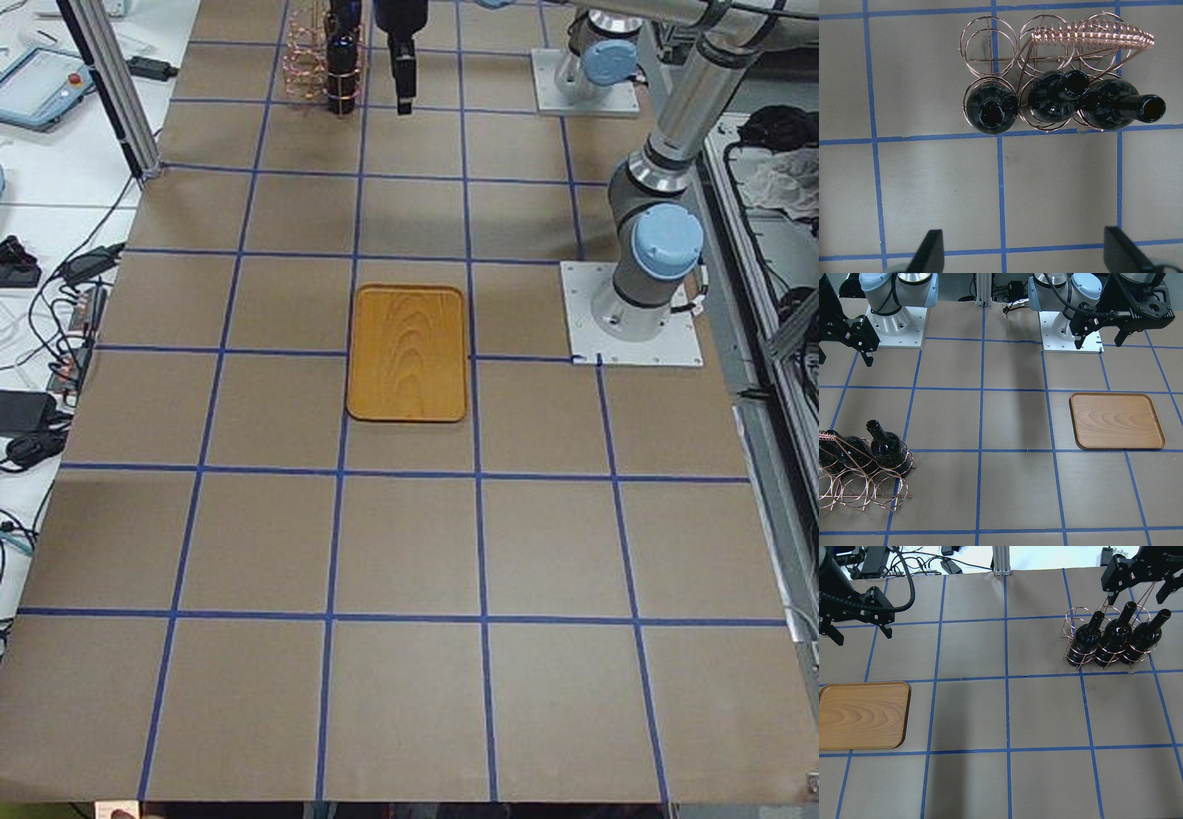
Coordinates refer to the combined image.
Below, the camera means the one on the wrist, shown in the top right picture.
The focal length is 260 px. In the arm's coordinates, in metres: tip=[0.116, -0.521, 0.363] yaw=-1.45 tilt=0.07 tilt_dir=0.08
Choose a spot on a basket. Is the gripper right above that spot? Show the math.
Basket: at (1092, 37)
Spot straight below the gripper: (1008, 161)
Offset right in the picture ≈ 0.053 m
Offset up in the picture ≈ 0.127 m
Picture right, in the arm's axes = (cos(yaw), sin(yaw)) = (cos(-1.45), sin(-1.45)) = (0.121, -0.993)
Picture up, in the arm's axes = (-sin(yaw), cos(yaw)) = (0.993, 0.121)
Move = offset right · picture right + offset up · picture up = 0.053 · (0.121, -0.993) + 0.127 · (0.993, 0.121) = (0.133, -0.037) m
New position = tip + move = (0.116, -0.521) + (0.133, -0.037) = (0.249, -0.558) m
Distance to move = √(0.133² + (-0.037)²) = 0.138 m
Lined up (within 0.02 m)? 0.138 ≥ 0.02, so no
